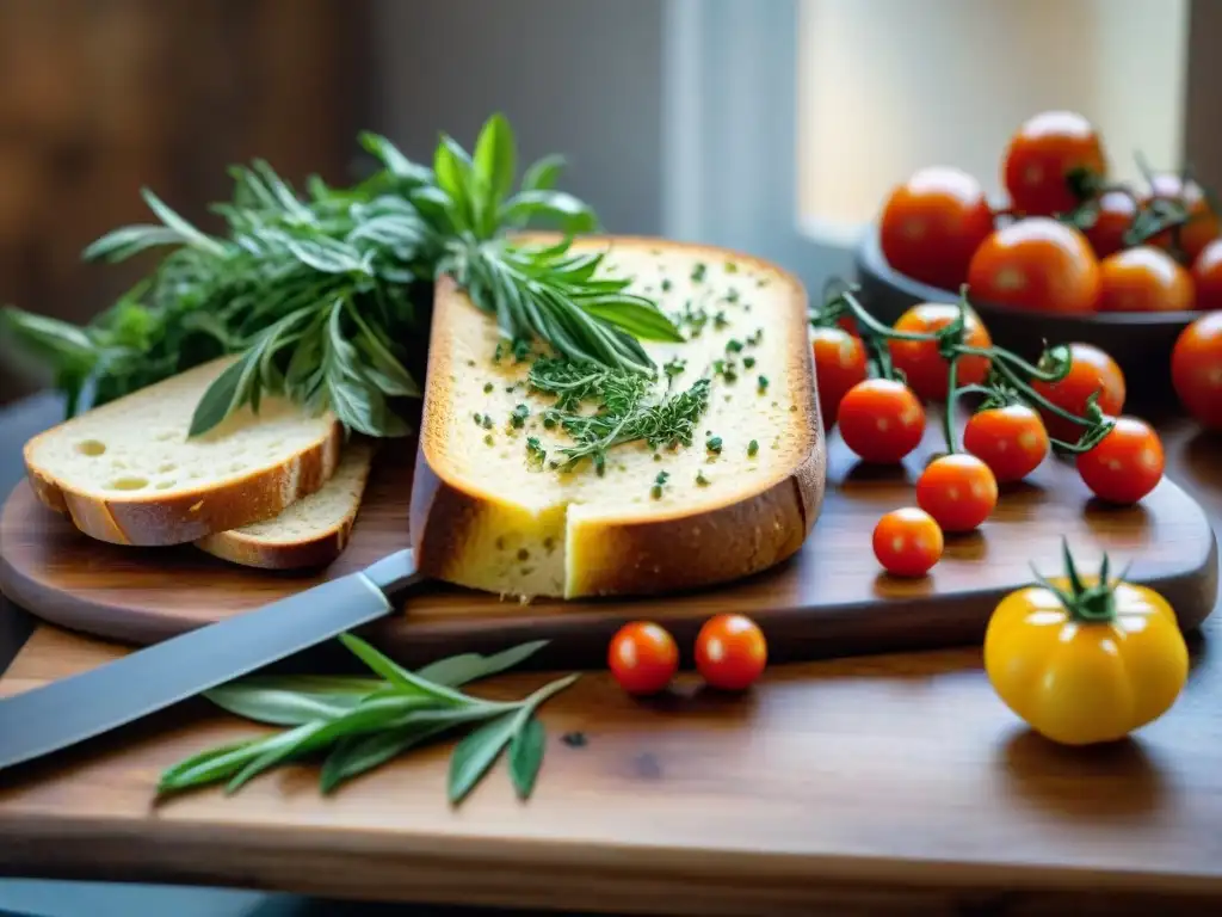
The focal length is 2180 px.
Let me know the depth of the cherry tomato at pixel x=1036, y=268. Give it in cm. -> 88.8 centimeters or so.
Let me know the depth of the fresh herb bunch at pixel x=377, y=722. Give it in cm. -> 65.1 centimeters or so.
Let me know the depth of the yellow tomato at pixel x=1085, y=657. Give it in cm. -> 63.6 centimeters or so.
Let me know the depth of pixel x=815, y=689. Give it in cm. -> 68.2 centimeters or so.
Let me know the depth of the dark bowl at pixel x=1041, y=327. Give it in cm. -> 88.9 centimeters or so.
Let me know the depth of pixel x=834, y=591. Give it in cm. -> 70.9 centimeters or so.
